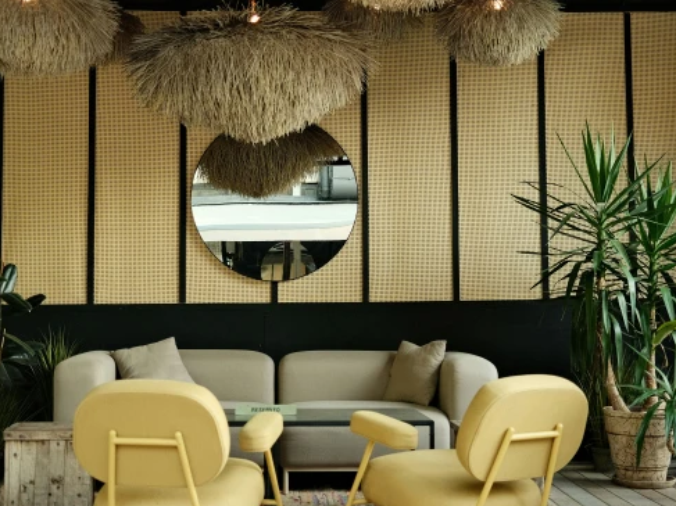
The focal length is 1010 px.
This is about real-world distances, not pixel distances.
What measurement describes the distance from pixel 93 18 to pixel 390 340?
120 inches

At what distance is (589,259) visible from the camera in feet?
20.5

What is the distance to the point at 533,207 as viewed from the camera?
249 inches

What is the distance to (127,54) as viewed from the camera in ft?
20.4

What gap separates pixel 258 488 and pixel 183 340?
9.24ft

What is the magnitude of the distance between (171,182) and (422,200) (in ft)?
5.94

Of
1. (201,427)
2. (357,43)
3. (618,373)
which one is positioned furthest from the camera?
(618,373)

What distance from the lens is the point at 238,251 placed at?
23.6 feet

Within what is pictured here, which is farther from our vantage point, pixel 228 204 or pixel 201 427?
pixel 228 204

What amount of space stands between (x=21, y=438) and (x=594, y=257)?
3.43 metres

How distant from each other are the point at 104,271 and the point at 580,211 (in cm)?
332

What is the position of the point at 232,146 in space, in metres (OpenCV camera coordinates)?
(-0.75, -0.76, 7.19)

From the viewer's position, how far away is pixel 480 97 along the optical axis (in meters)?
7.37

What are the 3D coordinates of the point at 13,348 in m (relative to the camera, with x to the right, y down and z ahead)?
(-2.20, 0.65, 6.86)

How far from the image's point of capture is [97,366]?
6.01 metres

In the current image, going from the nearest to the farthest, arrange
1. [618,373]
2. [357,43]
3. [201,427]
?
[201,427], [357,43], [618,373]

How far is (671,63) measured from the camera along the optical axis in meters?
7.40

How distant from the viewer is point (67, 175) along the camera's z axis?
23.7 ft

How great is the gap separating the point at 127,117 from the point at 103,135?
213 mm

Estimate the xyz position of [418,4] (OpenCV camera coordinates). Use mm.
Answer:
(418, -1290, 5236)

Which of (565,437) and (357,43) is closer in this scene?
(565,437)

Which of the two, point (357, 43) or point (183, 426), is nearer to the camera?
point (183, 426)

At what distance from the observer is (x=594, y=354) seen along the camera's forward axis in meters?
6.34
